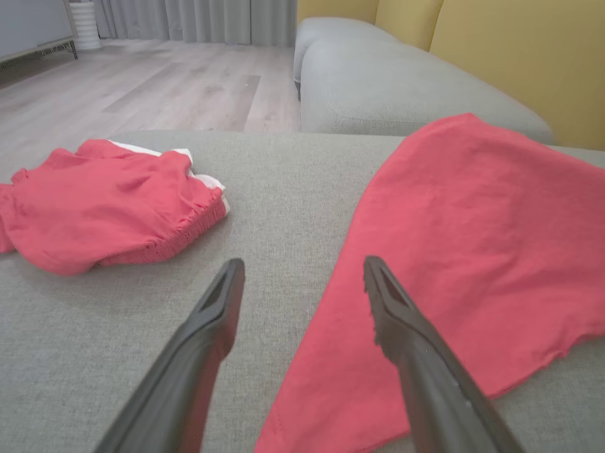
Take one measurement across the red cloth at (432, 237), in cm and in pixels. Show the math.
Actual size: about 20.3 cm
Endpoints: (395, 151), (501, 394)
Size in the image = sqrt((501 - 395)^2 + (394 - 151)^2) = 265 px
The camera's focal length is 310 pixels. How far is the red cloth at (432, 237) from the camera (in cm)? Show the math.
Depth = focal length * actual size / size in the image = 310 * 20.3 / 265 = 23.7 cm
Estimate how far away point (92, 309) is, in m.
0.208
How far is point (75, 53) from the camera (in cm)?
241.1
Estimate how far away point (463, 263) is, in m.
0.232
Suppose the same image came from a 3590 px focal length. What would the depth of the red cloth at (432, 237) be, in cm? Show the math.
Depth = focal length * actual size / size in the image = 3590 * 20.3 / 265 = 275.0 cm
